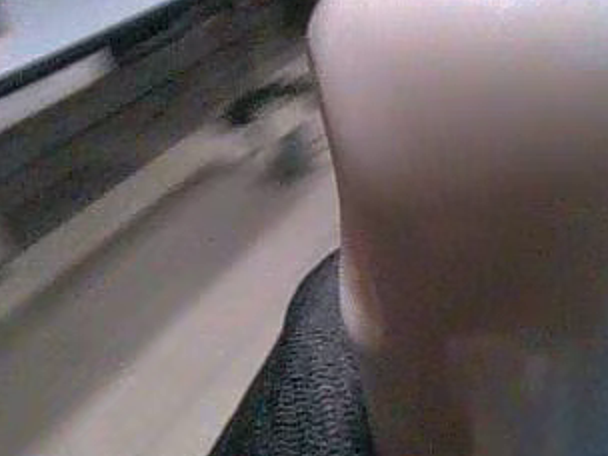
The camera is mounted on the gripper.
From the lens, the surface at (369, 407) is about 2.4 inches away.
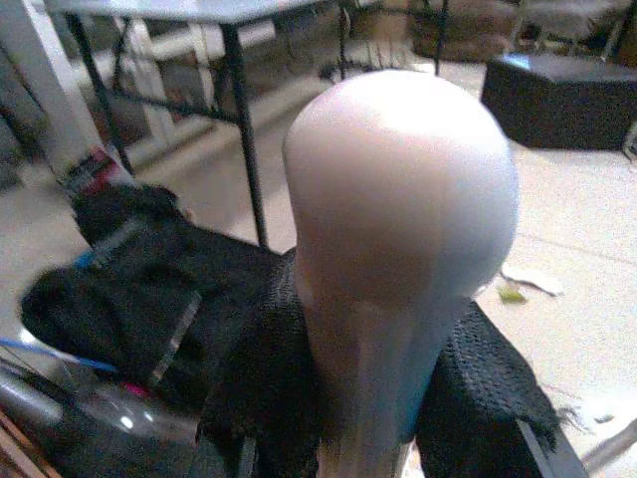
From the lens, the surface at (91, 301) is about 26.2 inches away.
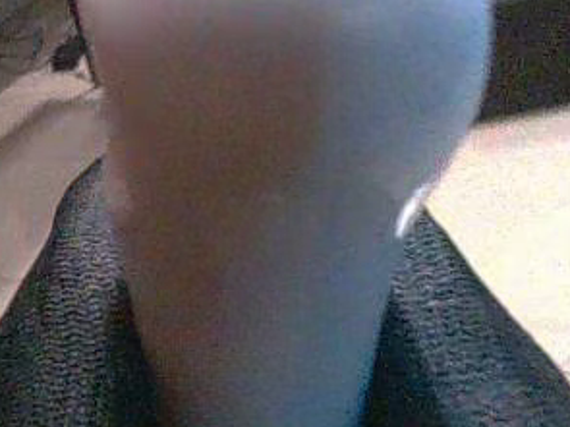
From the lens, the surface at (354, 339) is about 2.4 inches away.
